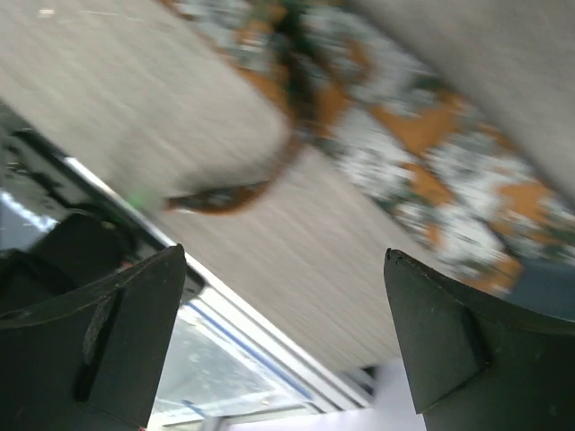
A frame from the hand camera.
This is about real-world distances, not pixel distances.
- Euclidean the spot at pixel (174, 353)–the spot at pixel (441, 365): 40.7 cm
- the spot at pixel (457, 268) camera range: 22.1 cm
- spatial distance the spot at pixel (402, 98) to the spot at pixel (262, 77): 7.1 cm
